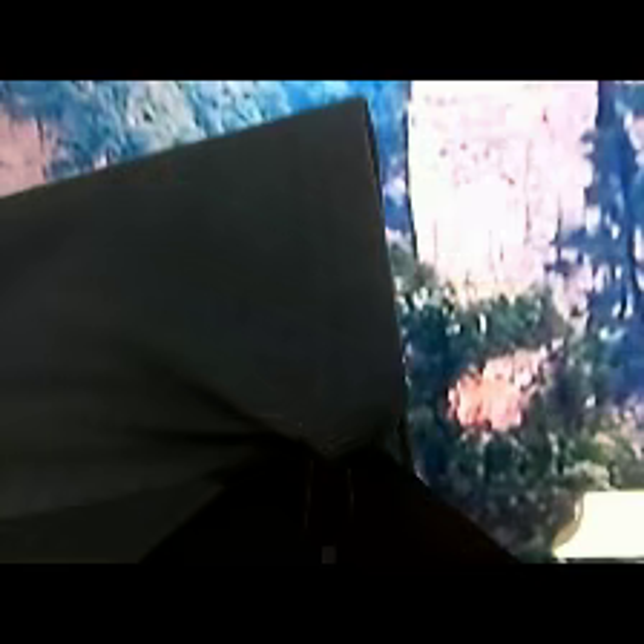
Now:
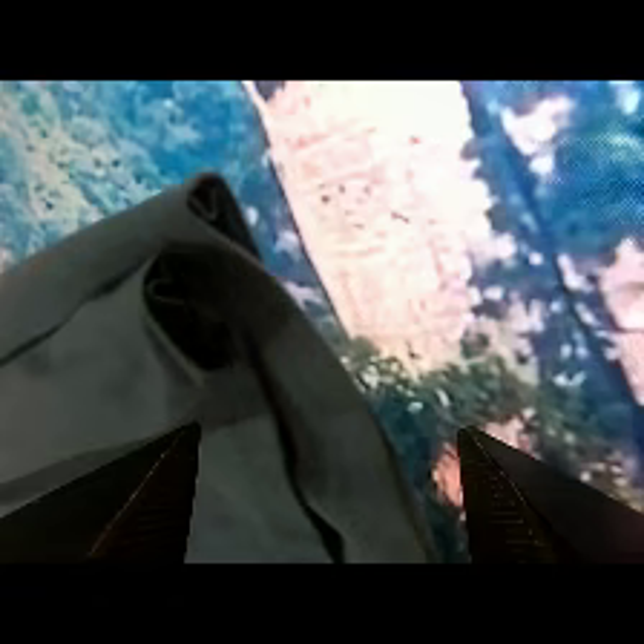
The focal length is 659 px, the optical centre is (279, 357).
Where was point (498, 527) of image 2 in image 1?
moved
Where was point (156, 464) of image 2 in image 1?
on the gripper
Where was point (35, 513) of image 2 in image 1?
on the gripper
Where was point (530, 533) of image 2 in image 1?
on the gripper
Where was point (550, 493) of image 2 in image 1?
on the gripper
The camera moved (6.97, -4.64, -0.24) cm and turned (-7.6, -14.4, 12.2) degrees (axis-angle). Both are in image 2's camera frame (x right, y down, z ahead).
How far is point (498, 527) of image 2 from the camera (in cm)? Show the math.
Same point in image 1: it moved, so can't triangulate
Depth ~ 14.2 cm
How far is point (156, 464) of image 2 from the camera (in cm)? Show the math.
Same point in image 1: it moves with the camera, so can't triangulate
Depth ~ 14.6 cm
